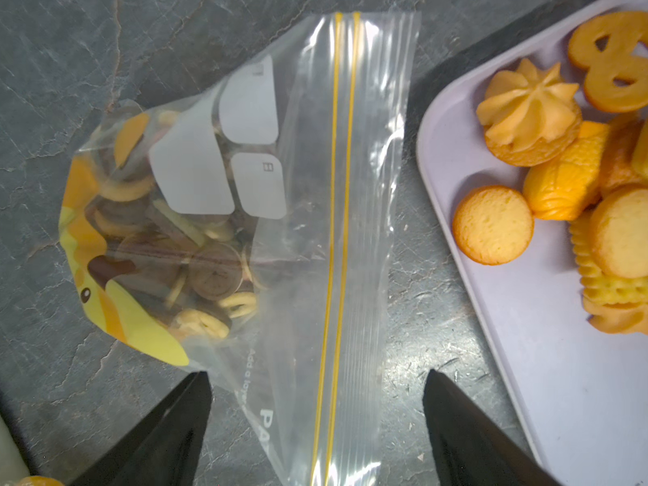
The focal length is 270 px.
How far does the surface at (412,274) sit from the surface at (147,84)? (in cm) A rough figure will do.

21 cm

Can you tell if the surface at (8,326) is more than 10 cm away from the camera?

yes

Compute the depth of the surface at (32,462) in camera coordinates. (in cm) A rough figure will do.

24 cm

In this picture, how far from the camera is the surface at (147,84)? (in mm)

170 mm

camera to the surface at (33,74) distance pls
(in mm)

176 mm

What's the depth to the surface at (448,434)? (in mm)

84 mm

